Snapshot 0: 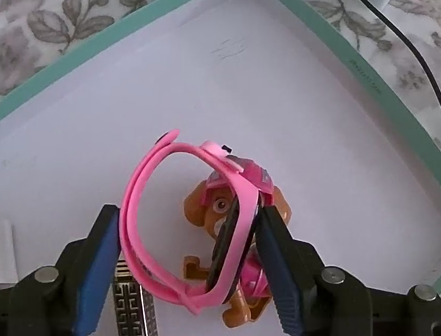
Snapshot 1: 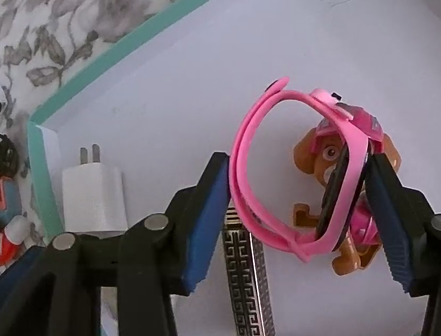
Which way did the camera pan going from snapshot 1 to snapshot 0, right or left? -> right
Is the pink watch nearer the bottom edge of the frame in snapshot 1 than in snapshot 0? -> no
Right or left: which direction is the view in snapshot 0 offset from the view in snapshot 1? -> right
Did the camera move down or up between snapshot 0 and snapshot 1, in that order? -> down
